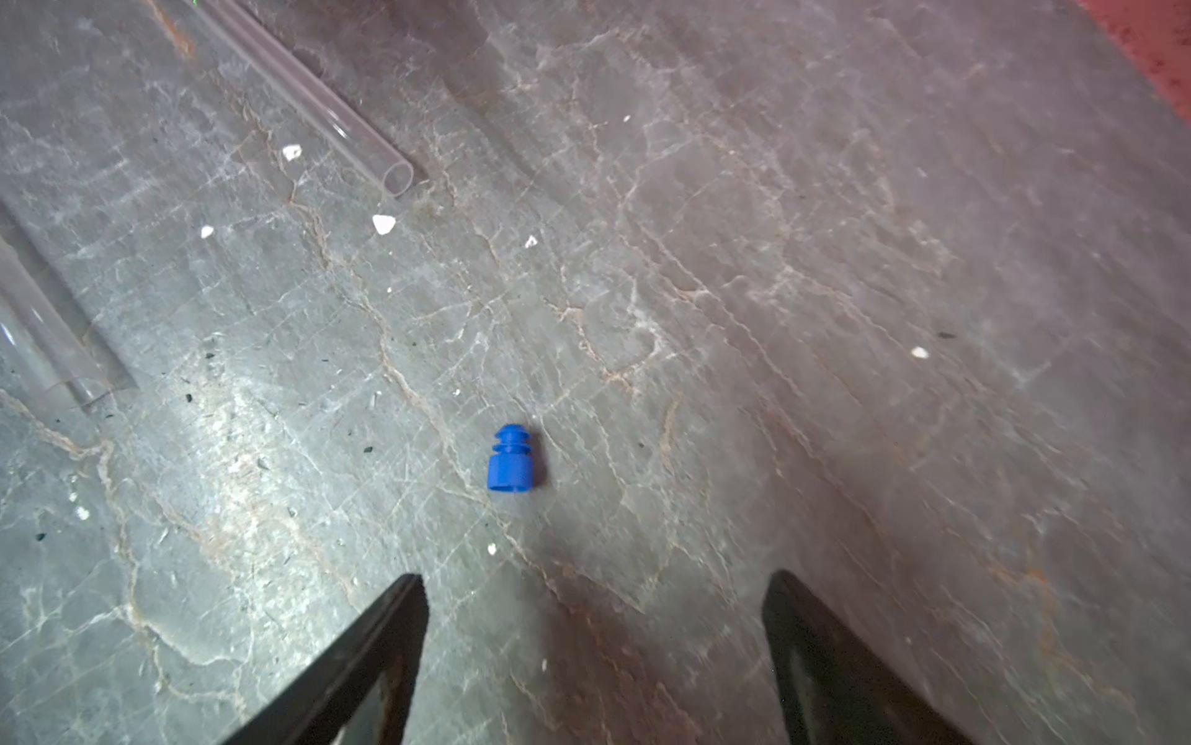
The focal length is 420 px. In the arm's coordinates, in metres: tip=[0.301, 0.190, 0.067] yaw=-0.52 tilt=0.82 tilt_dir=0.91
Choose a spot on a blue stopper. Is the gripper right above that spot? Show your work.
Blue stopper: at (510, 467)
Where the gripper would land: (566, 580)
Gap right in the image ≈ -0.022 m
Gap up in the image ≈ 0.034 m
Image right, in the arm's axes = (cos(yaw), sin(yaw)) = (cos(-0.52), sin(-0.52)) = (0.868, -0.497)
Image up, in the arm's axes = (-sin(yaw), cos(yaw)) = (0.497, 0.868)
Move = gap right · image right + gap up · image up = -0.022 · (0.868, -0.497) + 0.034 · (0.497, 0.868) = (-0.002, 0.040) m
Target = tip + move = (0.301, 0.190) + (-0.002, 0.040) = (0.299, 0.230) m
Distance to move = √((-0.002)² + 0.040²) = 0.040 m
Lined up (within 0.02 m)? 0.040 ≥ 0.02, so no
